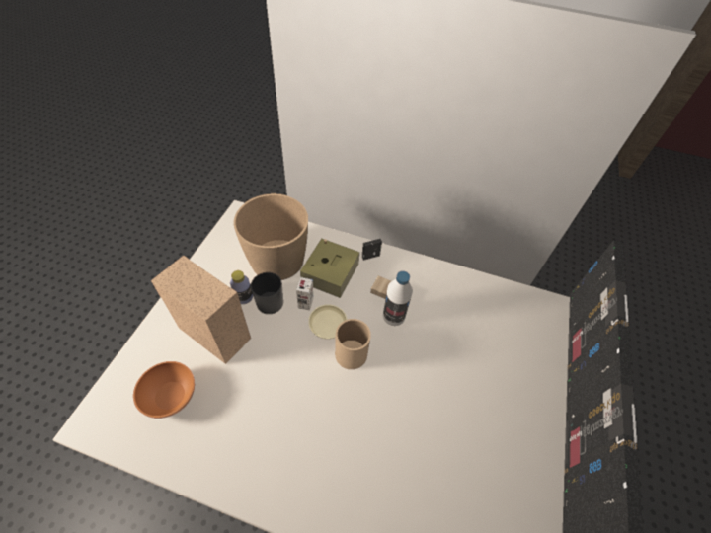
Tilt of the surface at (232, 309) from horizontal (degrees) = 90
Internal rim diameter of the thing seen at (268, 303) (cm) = 7.0
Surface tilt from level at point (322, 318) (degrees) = 1
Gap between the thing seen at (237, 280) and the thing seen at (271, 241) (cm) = 3.8
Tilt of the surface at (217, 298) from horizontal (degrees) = 0
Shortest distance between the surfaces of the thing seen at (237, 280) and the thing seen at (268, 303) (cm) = 1.0
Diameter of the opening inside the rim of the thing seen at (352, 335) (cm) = 7.0
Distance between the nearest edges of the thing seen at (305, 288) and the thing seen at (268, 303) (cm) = 3.6
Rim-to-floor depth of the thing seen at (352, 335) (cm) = 9.6
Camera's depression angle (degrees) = 52
